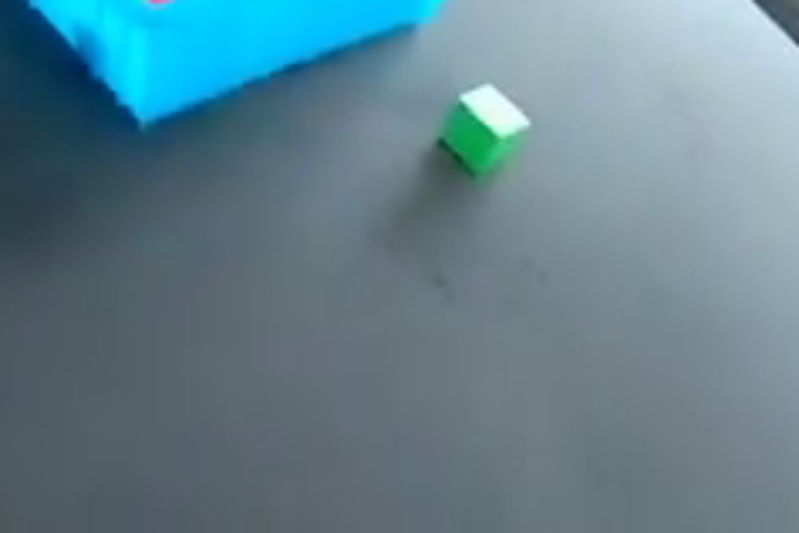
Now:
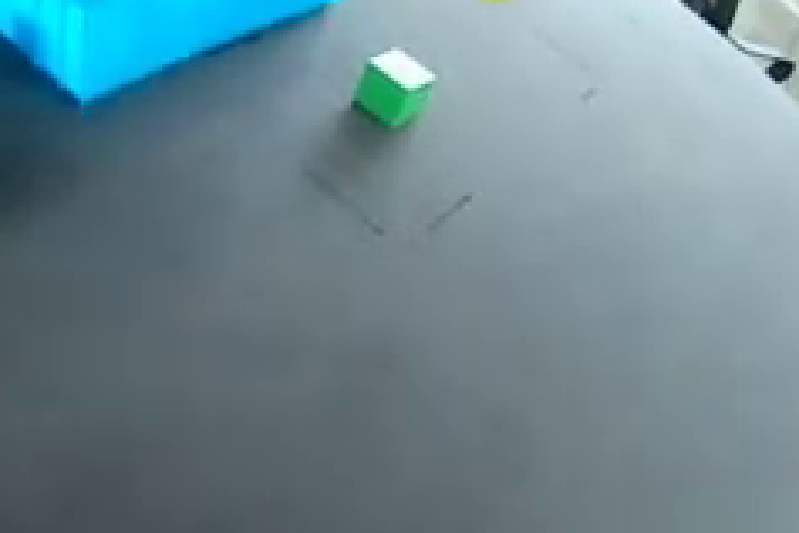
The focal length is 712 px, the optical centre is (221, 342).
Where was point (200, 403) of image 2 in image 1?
[237, 470]
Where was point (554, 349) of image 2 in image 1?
[612, 432]
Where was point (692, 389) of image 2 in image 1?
[747, 482]
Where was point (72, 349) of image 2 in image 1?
[111, 400]
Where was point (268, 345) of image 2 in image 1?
[315, 412]
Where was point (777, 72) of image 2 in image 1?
out of view
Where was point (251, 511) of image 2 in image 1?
out of view
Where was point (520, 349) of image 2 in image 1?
[578, 431]
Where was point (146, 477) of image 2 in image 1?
out of view
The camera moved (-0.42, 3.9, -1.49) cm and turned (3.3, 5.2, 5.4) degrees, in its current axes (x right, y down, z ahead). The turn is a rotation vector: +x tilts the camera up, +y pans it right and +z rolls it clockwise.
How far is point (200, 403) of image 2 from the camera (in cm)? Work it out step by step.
Match in image 1: (237, 470)
Lens distortion: small
Corrected for the turn = (237, 470) rotated by (-3.3, -5.2, -5.4) degrees = (186, 514)
Disparity in y = 514 - 403 = 111 px
Pixels from centre = 514 - 342 = 172 px
Depth = (focal length * move down - pixels from centre * move ahead) / disparity = (712 * 3.9 - 172 * (-1.49)) / 111 = (2776.8 - (-256.28)) / 111 = 3033.08 / 111 = 27.3 cm
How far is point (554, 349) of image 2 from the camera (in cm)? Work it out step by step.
Match in image 1: (612, 432)
Lens distortion: too large to triangulate
Estimated depth ≈ 31.6 cm
